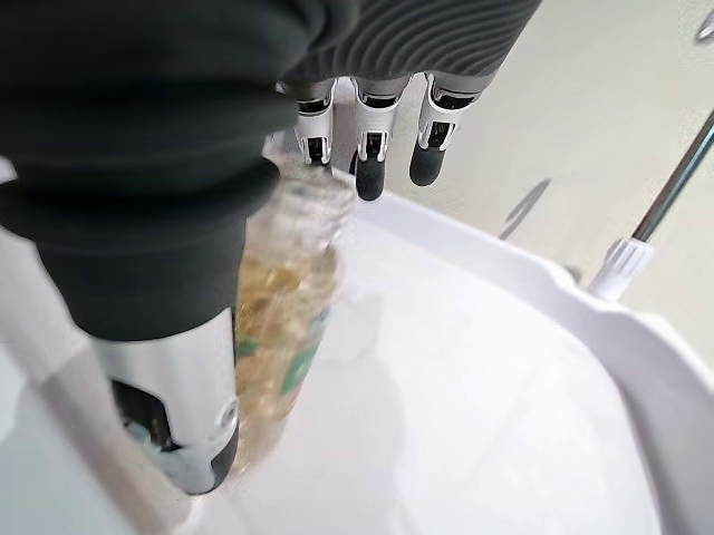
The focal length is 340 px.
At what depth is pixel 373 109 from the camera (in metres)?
0.117

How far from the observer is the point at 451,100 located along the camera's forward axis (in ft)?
0.356

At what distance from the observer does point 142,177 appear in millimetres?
45

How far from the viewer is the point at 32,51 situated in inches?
1.48

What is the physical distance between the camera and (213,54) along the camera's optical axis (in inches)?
1.66

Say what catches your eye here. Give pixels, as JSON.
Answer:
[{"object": "bottle", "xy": [285, 302]}]

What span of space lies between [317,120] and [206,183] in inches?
3.02

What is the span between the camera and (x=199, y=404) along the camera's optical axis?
0.067 m

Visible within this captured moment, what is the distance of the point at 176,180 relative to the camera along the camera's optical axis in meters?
0.047

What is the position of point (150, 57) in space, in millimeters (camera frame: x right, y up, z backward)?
(-23, 24, -39)

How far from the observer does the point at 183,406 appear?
6.5 centimetres

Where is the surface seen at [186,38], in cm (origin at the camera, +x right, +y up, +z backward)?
(-1.9, 2.7, -4.0)
